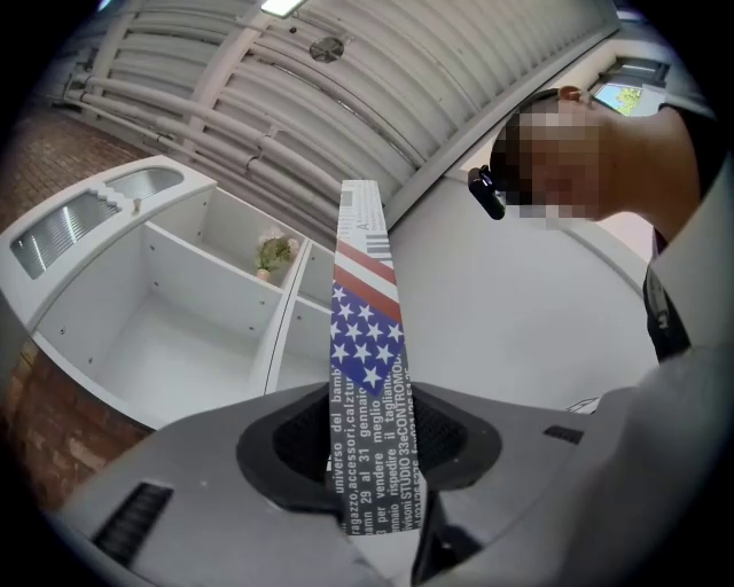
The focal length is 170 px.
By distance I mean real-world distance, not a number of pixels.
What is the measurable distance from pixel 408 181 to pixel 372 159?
0.35m

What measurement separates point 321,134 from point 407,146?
0.68m

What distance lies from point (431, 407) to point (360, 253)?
0.10 meters

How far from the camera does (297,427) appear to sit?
0.204 ft

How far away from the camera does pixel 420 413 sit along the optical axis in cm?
8.2

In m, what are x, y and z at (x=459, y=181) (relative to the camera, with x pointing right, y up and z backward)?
(0.630, 0.772, -1.002)

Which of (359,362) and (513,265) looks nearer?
(359,362)

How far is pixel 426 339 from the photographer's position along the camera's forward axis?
0.78m

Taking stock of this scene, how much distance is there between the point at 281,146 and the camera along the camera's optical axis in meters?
0.99

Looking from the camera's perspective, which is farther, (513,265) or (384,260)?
(513,265)

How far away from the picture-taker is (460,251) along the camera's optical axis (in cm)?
81.1

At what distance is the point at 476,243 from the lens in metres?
0.75

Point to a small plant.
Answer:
[272, 253]

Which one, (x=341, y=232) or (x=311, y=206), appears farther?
(x=311, y=206)

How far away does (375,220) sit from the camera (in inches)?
5.41

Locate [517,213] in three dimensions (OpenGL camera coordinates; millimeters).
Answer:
(680, 360, -605)

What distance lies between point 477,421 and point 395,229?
4.959ft

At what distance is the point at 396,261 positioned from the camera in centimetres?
122.6
